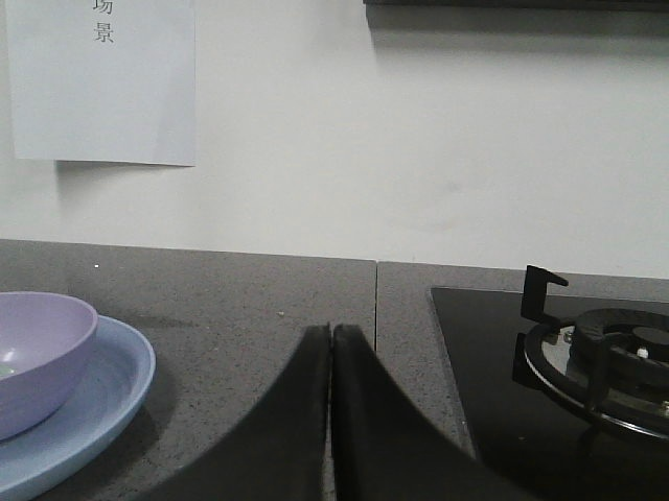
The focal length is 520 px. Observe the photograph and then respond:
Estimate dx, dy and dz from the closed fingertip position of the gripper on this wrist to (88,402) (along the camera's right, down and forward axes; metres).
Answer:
(-0.148, 0.070, 0.191)

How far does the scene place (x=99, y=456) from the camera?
0.273 meters

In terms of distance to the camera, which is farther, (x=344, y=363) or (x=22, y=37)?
(x=22, y=37)

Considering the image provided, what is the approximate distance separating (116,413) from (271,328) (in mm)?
156

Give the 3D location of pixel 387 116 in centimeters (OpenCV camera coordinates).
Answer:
(6.5, -14.8, 63.9)

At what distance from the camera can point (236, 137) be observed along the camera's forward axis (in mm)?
657

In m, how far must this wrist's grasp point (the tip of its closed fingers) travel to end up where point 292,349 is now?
0.281

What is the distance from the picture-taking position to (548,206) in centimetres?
65.6

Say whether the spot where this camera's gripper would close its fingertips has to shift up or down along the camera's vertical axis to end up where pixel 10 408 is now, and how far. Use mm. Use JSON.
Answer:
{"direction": "down", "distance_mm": 59}

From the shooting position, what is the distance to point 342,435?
91mm

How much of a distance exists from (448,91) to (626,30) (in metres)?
0.210

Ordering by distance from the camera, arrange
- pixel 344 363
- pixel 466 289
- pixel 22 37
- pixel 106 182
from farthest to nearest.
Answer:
pixel 106 182
pixel 22 37
pixel 466 289
pixel 344 363

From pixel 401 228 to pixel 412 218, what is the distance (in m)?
0.018

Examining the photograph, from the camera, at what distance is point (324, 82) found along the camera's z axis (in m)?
0.634

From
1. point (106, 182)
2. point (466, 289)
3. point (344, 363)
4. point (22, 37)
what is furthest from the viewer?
point (106, 182)

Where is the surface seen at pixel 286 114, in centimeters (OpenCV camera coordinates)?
(-6.0, -15.3, 64.6)

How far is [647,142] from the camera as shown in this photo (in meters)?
0.629

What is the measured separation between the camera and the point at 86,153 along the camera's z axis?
64.9 centimetres

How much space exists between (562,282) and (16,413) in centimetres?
40.6

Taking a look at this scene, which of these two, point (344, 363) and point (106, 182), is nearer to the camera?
point (344, 363)

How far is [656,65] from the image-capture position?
605 millimetres

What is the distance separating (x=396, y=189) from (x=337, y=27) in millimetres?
210

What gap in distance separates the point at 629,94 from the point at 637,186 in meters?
0.113

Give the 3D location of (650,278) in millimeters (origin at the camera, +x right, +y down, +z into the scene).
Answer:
(406, 55, 669)

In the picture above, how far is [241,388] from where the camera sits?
0.339m

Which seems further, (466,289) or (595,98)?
(595,98)

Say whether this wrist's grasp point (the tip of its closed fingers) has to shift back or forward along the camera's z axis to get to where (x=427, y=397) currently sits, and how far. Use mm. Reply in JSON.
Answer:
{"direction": "forward", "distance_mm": 214}
